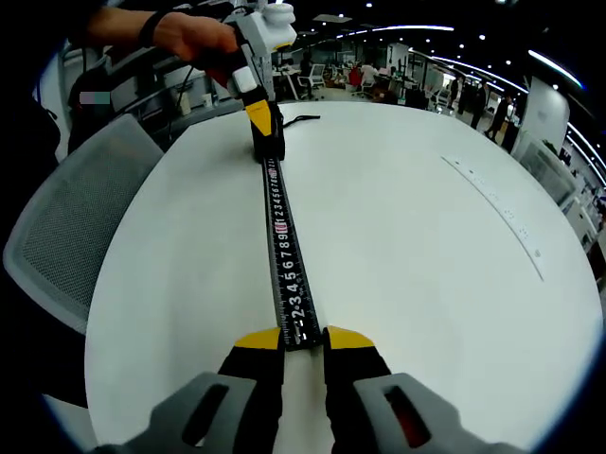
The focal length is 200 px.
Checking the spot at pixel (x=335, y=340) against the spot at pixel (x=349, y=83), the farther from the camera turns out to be the spot at pixel (x=349, y=83).
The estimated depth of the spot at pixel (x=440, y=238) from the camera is 0.178 metres.
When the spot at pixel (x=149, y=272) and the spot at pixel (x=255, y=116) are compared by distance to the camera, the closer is the spot at pixel (x=149, y=272).
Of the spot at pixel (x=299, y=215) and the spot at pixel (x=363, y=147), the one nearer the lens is the spot at pixel (x=299, y=215).
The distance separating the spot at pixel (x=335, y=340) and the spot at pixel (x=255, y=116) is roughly 0.241 metres.
